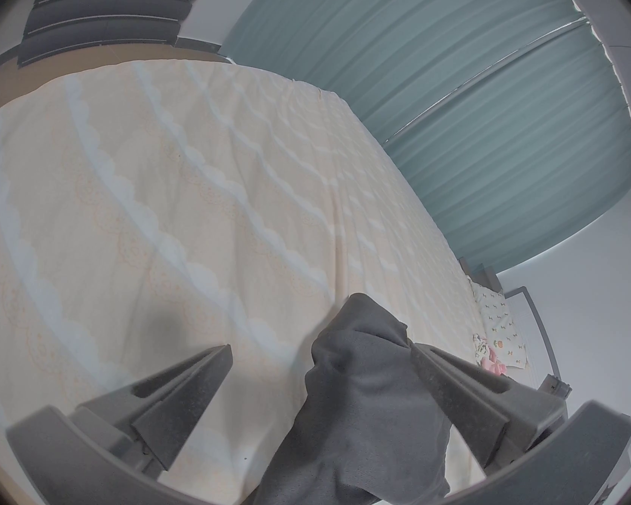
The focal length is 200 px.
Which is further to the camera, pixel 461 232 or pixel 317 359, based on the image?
pixel 461 232

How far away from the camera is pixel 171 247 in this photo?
0.105m

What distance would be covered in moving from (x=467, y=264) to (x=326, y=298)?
6.512 ft

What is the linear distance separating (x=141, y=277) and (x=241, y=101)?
0.861 feet

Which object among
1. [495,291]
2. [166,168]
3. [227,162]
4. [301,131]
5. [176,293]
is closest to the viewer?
[176,293]

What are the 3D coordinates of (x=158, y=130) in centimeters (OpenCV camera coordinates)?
(-13.3, -10.3, 12.1)

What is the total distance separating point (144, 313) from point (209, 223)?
75mm

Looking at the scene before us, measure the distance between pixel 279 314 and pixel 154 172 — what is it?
0.141 metres

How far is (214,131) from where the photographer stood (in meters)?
0.168

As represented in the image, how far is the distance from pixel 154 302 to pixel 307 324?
0.110 metres

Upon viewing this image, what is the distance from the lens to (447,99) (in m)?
0.927

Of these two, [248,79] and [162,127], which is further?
[248,79]

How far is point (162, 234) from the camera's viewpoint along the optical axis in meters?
0.104

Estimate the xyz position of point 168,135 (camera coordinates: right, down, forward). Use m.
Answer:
(-0.127, -0.100, 0.127)

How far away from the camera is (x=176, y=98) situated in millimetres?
141

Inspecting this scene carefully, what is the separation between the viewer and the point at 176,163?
0.417ft

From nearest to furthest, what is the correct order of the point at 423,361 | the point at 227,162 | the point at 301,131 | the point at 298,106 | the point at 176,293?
the point at 423,361 < the point at 176,293 < the point at 227,162 < the point at 301,131 < the point at 298,106

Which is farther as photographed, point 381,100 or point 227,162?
point 381,100

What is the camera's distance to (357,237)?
276 millimetres

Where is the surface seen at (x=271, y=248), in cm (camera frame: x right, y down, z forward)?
(-3.7, -0.4, 16.4)

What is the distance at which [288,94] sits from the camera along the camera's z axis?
0.357 metres

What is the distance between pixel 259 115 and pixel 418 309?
0.416m

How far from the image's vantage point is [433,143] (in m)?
1.147
